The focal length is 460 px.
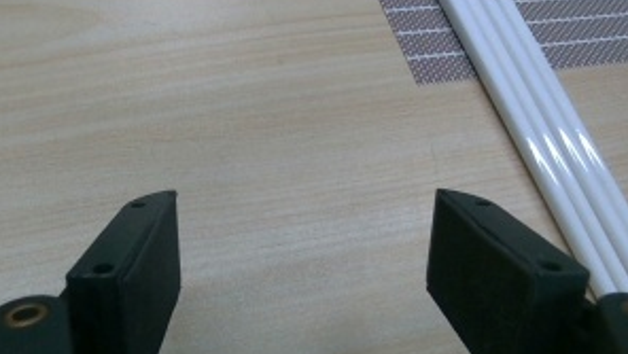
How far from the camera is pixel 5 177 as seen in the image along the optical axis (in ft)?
0.419

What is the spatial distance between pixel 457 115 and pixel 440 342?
82 mm

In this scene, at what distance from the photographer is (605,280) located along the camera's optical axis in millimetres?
145

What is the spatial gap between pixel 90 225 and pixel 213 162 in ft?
0.135

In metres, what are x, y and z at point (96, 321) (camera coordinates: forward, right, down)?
(0.066, -0.033, 0.022)

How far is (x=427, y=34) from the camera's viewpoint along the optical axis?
18.9cm

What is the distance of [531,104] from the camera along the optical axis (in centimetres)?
17.4

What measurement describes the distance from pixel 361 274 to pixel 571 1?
0.167m

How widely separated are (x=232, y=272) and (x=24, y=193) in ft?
0.213

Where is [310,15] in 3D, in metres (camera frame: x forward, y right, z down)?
(0.183, -0.002, -0.063)

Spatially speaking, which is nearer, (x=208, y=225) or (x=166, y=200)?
(x=166, y=200)

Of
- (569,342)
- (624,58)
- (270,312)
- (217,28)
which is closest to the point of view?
(569,342)

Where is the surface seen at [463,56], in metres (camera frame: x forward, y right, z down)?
(0.187, 0.058, -0.047)

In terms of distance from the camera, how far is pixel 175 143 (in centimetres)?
14.4

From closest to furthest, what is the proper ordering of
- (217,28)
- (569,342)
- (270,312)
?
(569,342) → (270,312) → (217,28)

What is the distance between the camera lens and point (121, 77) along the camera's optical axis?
6.01 inches

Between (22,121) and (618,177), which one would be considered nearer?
(22,121)

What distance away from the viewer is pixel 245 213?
5.41 inches

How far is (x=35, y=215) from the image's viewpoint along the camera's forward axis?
12.4 cm

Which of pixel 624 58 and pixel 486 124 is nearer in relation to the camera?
pixel 486 124

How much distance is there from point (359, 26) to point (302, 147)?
0.063 m

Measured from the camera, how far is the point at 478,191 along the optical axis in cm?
15.8
